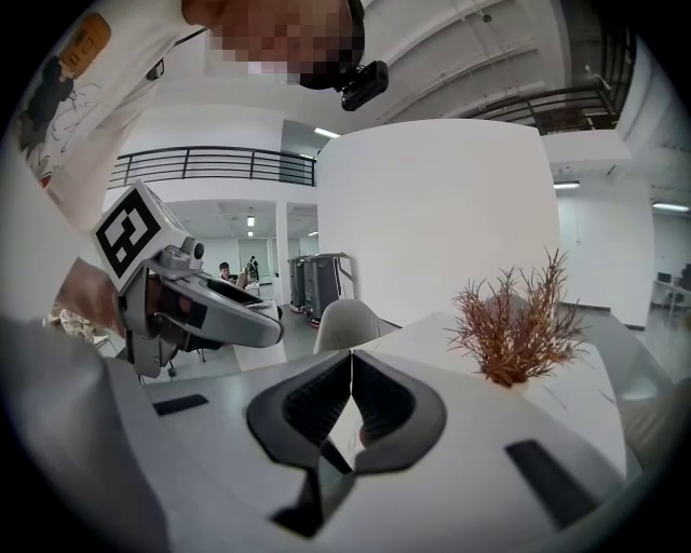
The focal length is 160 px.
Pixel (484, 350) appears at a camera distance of 0.216 meters.
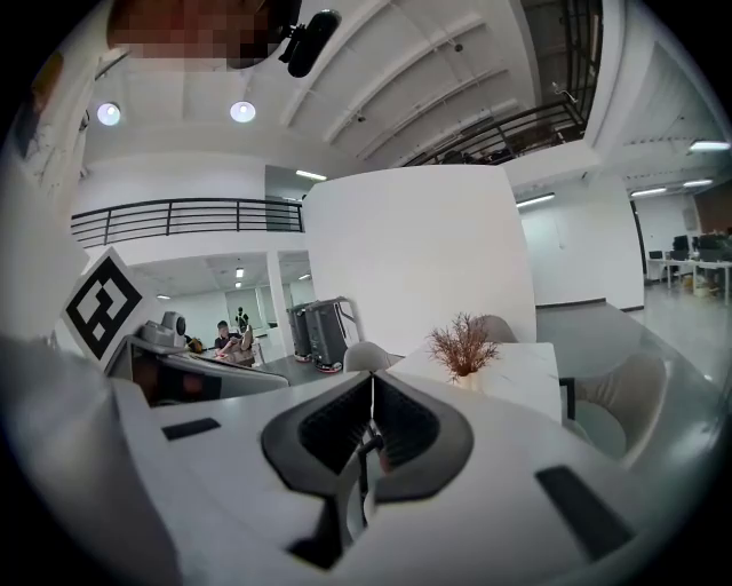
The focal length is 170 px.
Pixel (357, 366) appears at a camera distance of 1.031 meters.
